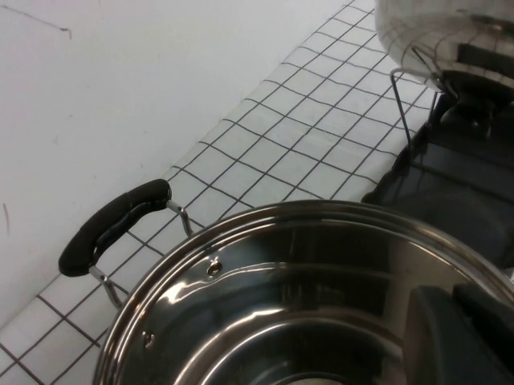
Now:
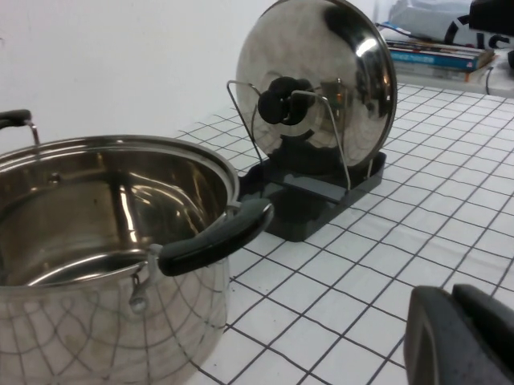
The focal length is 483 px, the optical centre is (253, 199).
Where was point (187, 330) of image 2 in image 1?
out of view
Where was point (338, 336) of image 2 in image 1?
out of view
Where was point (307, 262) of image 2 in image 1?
out of view
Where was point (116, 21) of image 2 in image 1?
out of view
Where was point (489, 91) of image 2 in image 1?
out of view
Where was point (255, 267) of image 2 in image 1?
hidden
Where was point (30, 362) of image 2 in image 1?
out of view
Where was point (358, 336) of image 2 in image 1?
out of view
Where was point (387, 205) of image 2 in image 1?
out of view
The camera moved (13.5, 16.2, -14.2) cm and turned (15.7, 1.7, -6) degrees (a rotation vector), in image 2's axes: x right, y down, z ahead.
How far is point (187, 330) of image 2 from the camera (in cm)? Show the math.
Same point in image 1: out of view, so can't triangulate
Estimated depth ≈ 34.8 cm
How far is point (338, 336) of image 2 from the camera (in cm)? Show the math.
Same point in image 1: out of view, so can't triangulate
Estimated depth ≈ 40.0 cm
